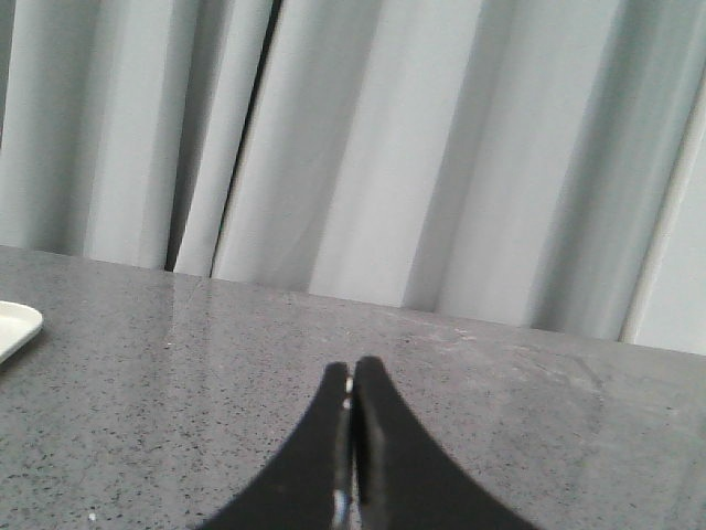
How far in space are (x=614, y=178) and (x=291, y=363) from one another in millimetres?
516

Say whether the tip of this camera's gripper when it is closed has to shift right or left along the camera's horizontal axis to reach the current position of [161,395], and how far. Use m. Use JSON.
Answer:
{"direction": "left", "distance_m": 0.128}

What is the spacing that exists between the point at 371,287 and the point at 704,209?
0.44 metres

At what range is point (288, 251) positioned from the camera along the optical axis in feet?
2.23

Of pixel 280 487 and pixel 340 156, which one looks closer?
pixel 280 487

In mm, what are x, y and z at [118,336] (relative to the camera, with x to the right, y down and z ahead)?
(-186, 67, 439)

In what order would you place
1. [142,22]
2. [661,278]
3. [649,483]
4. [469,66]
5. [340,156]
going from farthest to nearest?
1. [661,278]
2. [340,156]
3. [469,66]
4. [142,22]
5. [649,483]

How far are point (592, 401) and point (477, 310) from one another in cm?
24.2

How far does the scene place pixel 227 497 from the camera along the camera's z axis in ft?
0.92

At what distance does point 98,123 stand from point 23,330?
0.967ft

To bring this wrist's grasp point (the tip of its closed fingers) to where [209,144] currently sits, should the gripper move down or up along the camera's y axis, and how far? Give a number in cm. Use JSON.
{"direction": "up", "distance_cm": 15.3}

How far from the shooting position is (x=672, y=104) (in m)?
0.69

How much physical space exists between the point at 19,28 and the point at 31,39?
0.55 inches

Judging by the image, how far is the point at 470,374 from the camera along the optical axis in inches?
20.21

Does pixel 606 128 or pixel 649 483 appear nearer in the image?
pixel 649 483

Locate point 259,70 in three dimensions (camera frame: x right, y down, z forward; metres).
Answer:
(-0.101, -0.205, 0.615)

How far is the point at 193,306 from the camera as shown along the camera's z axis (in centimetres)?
53.8

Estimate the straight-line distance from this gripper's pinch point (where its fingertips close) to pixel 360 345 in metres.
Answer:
0.41

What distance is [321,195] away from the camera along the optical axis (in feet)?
2.23

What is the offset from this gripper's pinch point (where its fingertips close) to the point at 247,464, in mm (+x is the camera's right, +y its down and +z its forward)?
(-61, 89, 195)

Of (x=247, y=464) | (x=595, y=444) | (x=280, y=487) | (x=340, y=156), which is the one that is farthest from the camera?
(x=340, y=156)

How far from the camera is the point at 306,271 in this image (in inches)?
27.75

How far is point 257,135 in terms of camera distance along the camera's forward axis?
0.61 meters

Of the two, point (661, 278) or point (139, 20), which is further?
point (661, 278)

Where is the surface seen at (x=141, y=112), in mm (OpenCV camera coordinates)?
(-225, -152, 592)

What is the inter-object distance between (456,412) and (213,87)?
42.6 cm

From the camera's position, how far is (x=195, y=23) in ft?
1.97
